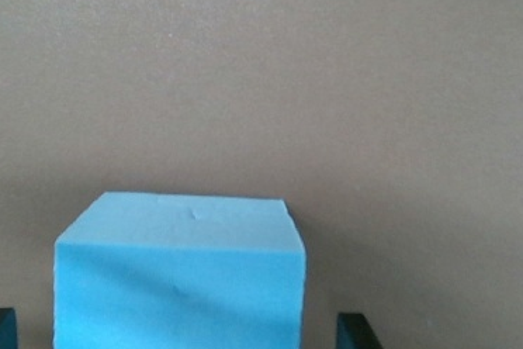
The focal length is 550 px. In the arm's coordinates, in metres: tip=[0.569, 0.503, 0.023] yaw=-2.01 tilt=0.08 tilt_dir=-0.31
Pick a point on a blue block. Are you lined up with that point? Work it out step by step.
Blue block: pixel (179, 334)
Spot straight below the gripper: (181, 322)
Gap right in the picture ~ 0.003 m
Gap up in the picture ~ 0.011 m (as if seen from straight overhead; perspective puts the point's pixel below the landing spot)
Picture right, in the arm's axes = (cos(yaw), sin(yaw)) = (cos(-2.01), sin(-2.01)) = (-0.425, -0.905)
Picture up, in the arm's axes = (-sin(yaw), cos(yaw)) = (0.905, -0.425)
Move = gap right * picture right + gap up * picture up = 0.003 * (-0.425, -0.905) + 0.011 * (0.905, -0.425) = (0.009, -0.007) m
Goal = tip + move = (0.569, 0.503) + (0.009, -0.007) = (0.578, 0.496) m
Length of the move = sqrt(0.009**2 + (-0.007)**2) = 0.011 m
Lined up (within 0.02 m)? 0.011 < 0.02, so yes
